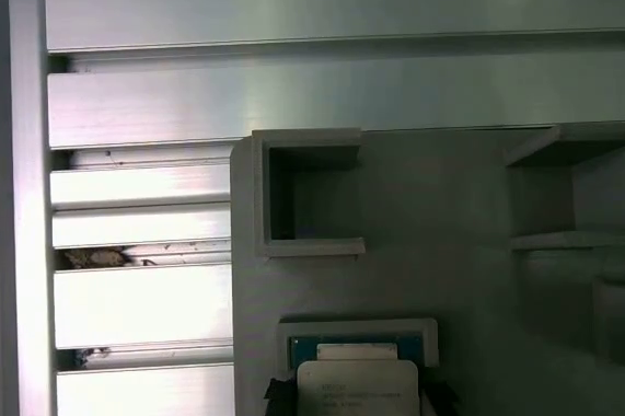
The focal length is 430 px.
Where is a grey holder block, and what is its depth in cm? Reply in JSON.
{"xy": [587, 182], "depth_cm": 16.0}
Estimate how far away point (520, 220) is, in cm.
16.9
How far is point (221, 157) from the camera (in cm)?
17.5
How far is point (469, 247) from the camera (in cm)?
16.8
